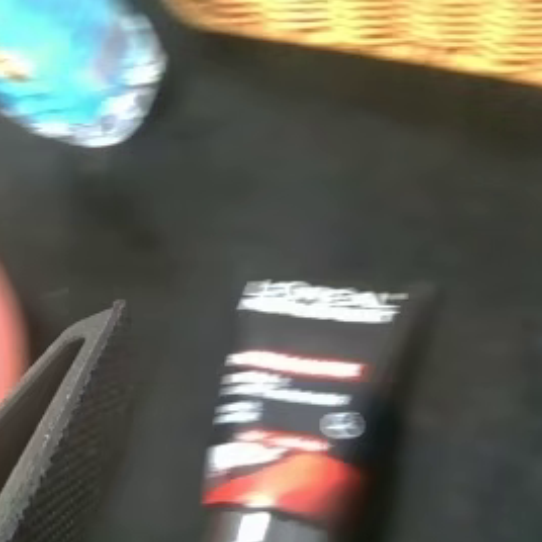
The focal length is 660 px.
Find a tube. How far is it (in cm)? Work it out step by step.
Position in the image: (308, 377)
Endpoints: (215, 419), (366, 455)
Span in the image = √((366 − 215)² + (455 − 419)²) = 155 px
Real span ≈ 5.5 cm
Distance = focal length × real span / span in the image = 660 × 5.5 / 155 = 23.4 cm
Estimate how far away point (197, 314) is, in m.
0.27
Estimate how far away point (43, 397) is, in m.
0.10
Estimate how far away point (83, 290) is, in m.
0.29
